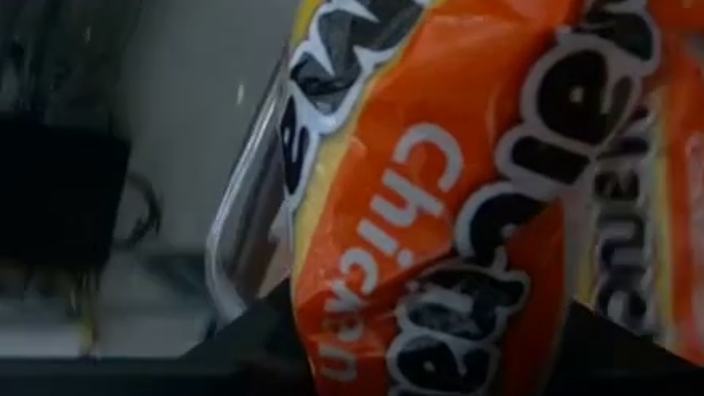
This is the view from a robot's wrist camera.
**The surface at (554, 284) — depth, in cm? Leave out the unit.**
6.0

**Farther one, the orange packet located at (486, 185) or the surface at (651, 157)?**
surface at (651, 157)

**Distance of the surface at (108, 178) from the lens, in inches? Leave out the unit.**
83.1

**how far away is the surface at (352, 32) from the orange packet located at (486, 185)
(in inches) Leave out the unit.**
1.0

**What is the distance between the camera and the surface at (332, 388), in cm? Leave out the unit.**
6.2

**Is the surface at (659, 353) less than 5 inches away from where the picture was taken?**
Yep

